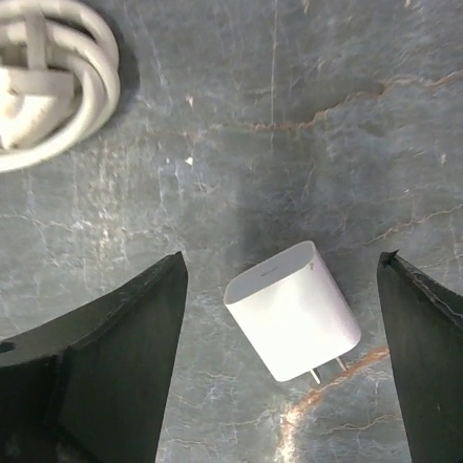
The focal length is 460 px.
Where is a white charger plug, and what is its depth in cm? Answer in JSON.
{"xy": [283, 299], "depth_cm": 17.6}
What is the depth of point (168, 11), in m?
0.171
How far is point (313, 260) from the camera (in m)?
0.176
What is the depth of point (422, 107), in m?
0.184
